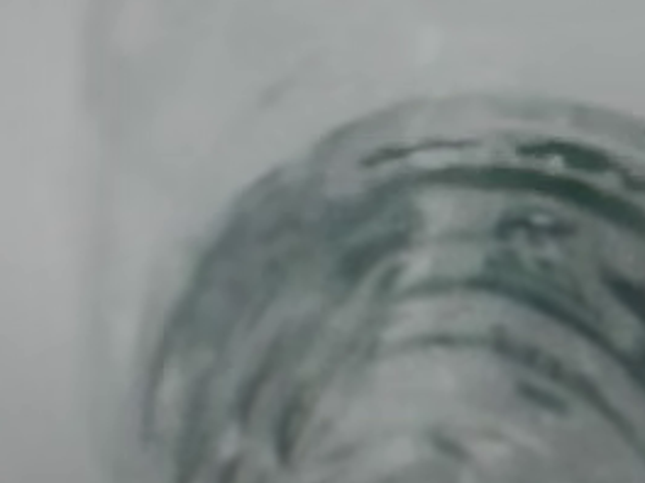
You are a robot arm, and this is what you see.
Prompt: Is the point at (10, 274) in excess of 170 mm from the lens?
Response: Yes.

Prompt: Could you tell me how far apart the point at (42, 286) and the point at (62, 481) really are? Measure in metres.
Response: 0.059 m.

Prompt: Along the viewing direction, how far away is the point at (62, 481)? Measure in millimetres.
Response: 255 mm.

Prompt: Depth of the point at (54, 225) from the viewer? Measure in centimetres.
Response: 31.5 cm.

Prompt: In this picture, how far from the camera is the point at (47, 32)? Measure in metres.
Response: 0.387 m.

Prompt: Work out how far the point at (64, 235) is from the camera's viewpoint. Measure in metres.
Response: 0.312 m.

